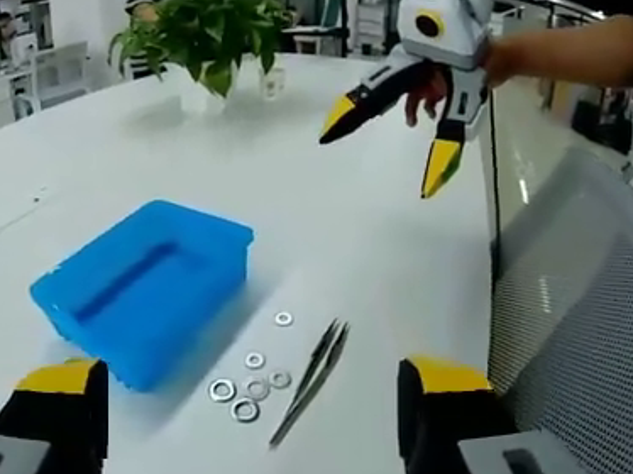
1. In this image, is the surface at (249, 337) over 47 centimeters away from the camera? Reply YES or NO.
NO
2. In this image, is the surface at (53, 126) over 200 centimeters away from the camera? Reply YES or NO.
NO
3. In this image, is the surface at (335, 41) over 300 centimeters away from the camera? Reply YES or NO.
NO
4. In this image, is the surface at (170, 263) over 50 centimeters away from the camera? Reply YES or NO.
NO
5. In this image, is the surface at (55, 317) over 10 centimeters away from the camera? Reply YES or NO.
YES
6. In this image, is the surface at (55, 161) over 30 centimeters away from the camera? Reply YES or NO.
YES
